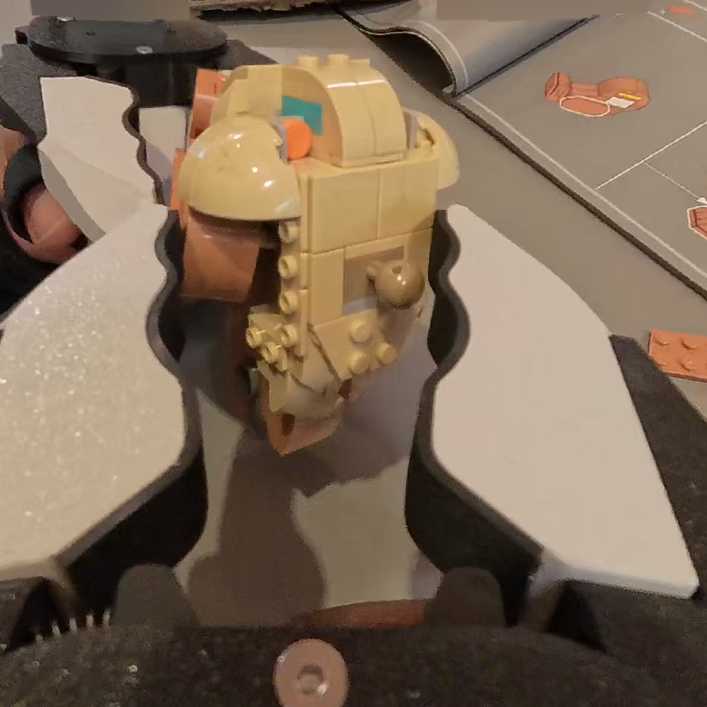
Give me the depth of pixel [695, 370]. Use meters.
0.22 m
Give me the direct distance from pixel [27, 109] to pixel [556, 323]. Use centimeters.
16 cm
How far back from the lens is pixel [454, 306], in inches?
4 in
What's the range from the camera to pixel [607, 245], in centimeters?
25 cm
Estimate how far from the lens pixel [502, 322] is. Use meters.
0.10 m
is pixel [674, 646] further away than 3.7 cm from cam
yes
